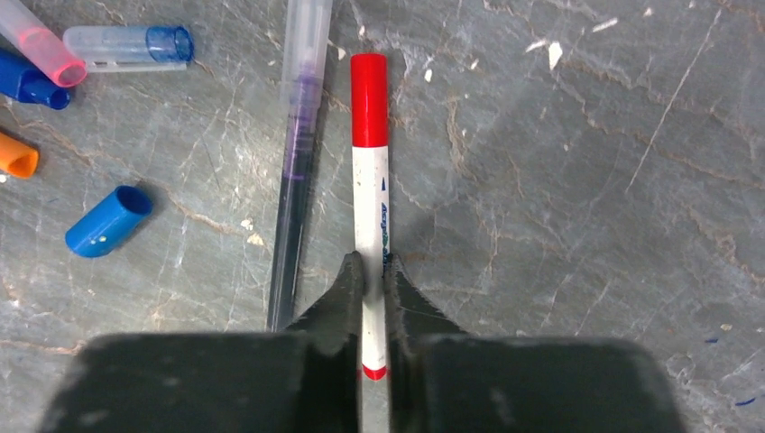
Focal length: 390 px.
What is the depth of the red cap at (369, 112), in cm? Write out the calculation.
Physical size ≈ 3.0 cm
Edge pixels: (369, 53), (369, 147)
Apparent size = 147 - 53 = 94 px
Depth = focal length × physical size / apparent size = 390 × 3.0 / 94 = 12.4 cm
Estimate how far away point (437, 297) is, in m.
0.155
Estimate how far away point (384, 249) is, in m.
0.144
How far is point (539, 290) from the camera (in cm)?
15.1
